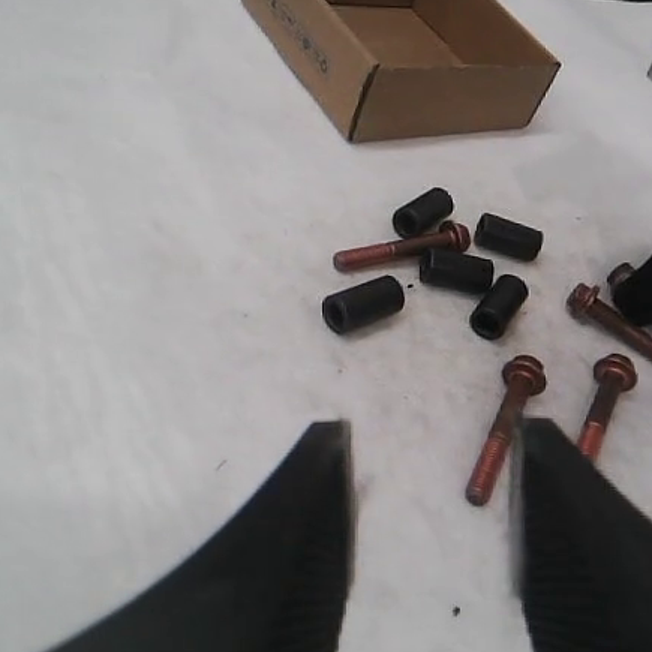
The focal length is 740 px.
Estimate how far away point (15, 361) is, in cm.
25.2
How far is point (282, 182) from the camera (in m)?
0.367
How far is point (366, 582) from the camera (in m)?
0.240
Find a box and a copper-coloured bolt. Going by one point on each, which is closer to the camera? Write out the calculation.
Box: at (405, 51), depth ≈ 50.8 cm
Copper-coloured bolt: at (525, 381), depth ≈ 31.3 cm
Depths: 31.3 < 50.8
Answer: copper-coloured bolt
